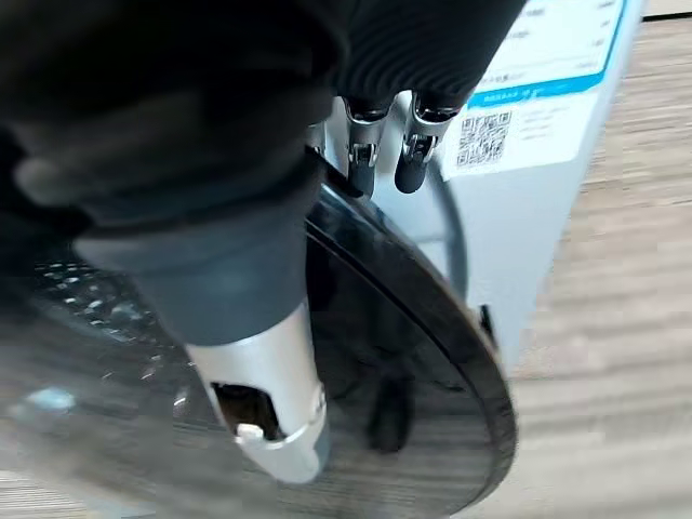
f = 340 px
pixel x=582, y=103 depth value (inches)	6.4
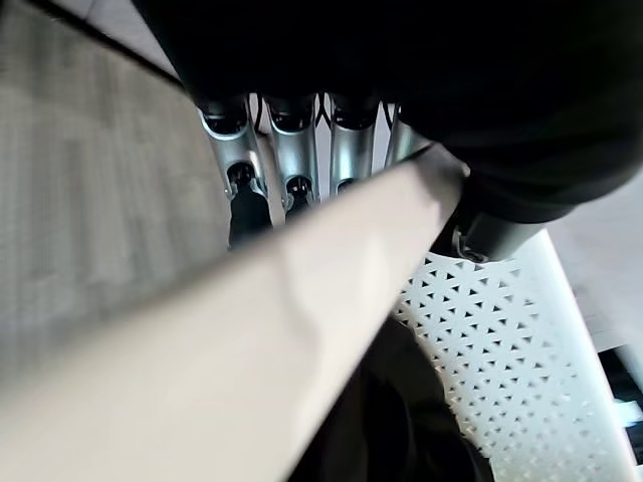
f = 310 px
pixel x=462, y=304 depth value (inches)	8.1
